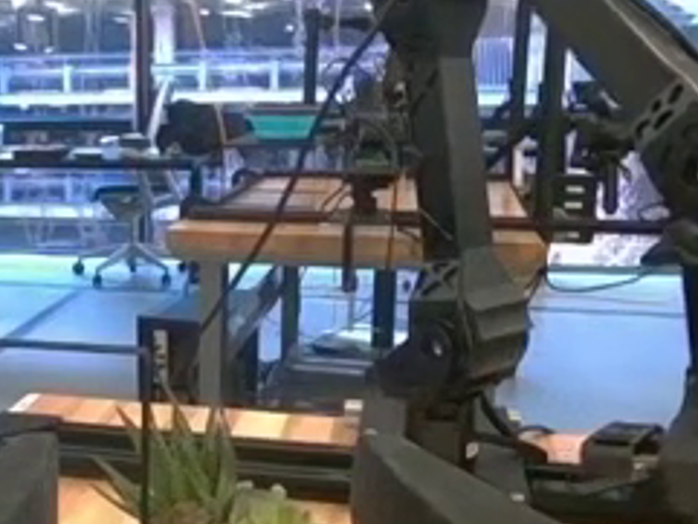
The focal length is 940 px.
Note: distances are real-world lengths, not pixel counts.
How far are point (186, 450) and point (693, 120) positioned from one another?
33.0 centimetres

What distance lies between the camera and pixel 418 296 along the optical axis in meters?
0.705

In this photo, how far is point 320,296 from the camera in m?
3.632

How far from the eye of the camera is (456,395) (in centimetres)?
71.0

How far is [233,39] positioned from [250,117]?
108.0 centimetres

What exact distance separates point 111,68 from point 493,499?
15.100 ft

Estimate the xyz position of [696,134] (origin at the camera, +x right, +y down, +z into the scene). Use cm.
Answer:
(18.1, -6.7, 56.0)

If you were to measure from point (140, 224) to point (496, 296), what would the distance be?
3696mm

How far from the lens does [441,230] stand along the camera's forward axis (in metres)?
0.704

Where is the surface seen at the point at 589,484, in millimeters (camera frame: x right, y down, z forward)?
(169, 163, 727)

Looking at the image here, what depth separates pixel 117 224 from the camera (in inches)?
169.50

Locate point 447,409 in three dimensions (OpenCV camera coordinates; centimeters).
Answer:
(6.8, 10.9, 71.9)

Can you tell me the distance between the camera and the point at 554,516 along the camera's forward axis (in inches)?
28.30

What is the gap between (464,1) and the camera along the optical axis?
2.229ft

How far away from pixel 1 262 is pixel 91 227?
485mm

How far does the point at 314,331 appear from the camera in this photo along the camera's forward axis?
132.78 inches

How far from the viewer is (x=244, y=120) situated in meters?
3.462

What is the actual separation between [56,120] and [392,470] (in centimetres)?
468.4

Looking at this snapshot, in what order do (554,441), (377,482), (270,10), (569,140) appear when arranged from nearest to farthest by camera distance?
(377,482) < (554,441) < (569,140) < (270,10)

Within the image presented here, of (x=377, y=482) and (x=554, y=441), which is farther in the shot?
(x=554, y=441)

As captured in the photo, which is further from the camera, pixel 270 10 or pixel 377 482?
pixel 270 10

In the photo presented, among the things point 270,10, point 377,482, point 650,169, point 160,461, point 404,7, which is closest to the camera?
point 377,482

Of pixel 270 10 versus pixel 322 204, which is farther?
pixel 270 10
